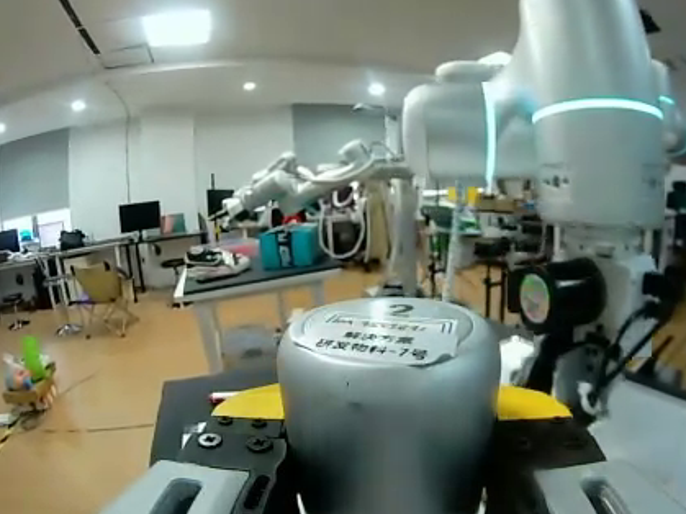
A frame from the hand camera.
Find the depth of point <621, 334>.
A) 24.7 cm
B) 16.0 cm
B
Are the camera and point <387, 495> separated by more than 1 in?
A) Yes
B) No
A
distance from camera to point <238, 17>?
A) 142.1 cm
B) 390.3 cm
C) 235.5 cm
C
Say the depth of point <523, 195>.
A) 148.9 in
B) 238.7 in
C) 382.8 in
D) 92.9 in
A
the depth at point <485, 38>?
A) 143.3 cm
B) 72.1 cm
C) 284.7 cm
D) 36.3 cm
C
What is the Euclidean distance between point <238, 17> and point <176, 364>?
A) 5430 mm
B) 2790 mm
B
